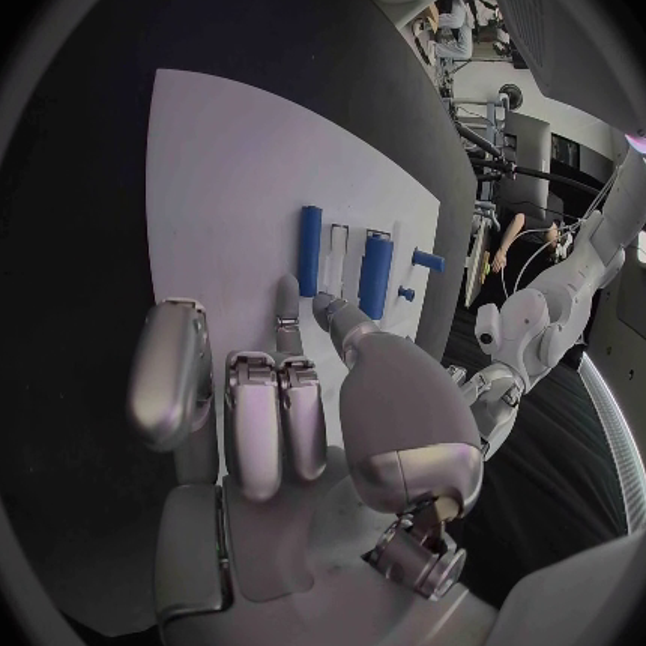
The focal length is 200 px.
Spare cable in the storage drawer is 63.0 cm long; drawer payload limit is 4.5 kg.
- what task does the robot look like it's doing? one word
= Picking
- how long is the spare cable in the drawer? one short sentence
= The spare cable is 63.0 cm long.
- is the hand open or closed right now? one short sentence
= It's partly closed, with the thumb and a fingertip close together.
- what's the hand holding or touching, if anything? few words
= Seemingly the end of the leftmost blue bar
- Depth of the wide blue block located at [377, 272] from the viewer, in inches? A rough figure will do. Just the number.
= 6
